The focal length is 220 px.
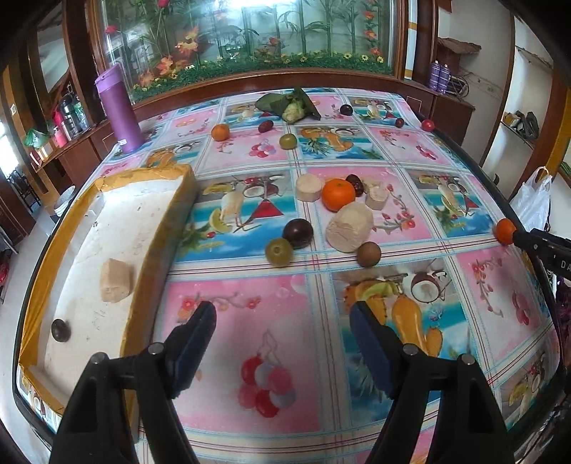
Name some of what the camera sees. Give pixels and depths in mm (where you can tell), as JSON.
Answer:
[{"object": "purple-black fruit", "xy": [298, 233], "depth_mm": 184}, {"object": "yellow-rimmed tray", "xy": [89, 250]}, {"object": "brown fruit", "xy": [368, 254], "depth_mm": 168}, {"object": "pale cut chunk", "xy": [116, 280], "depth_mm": 158}, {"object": "patterned tablecloth", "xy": [257, 343], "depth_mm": 149}, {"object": "purple flask", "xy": [120, 109], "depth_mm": 304}]

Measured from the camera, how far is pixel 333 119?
0.38 metres

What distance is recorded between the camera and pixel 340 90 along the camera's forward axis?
438 mm

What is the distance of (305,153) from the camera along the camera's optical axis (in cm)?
29.3

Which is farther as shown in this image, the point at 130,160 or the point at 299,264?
the point at 130,160

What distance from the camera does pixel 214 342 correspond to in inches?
5.87

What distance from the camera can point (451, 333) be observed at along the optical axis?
13.4 centimetres

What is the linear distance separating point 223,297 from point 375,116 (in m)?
0.47

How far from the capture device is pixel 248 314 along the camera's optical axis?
0.16m

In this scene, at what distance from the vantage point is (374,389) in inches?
4.72

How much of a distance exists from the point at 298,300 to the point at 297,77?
48.76 inches

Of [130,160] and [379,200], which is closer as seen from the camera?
[379,200]

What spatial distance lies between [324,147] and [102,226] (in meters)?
0.35

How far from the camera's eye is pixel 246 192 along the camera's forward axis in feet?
0.81

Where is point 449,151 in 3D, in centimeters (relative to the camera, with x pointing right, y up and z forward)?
(33.7, 19.1, 31.5)

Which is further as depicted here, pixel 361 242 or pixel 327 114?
pixel 327 114

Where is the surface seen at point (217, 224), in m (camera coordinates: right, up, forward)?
(-0.068, 0.023, 0.222)

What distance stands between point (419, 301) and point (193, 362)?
17.3 centimetres
